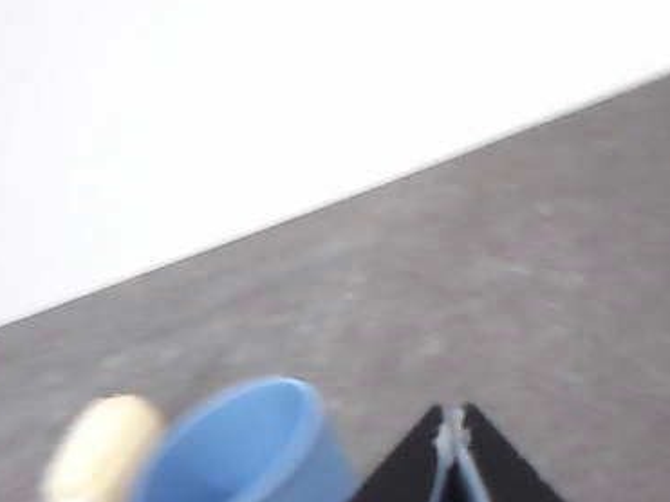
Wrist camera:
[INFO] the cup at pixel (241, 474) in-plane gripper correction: Left: 9 cm, down: 14 cm
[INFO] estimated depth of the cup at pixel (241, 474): 36 cm
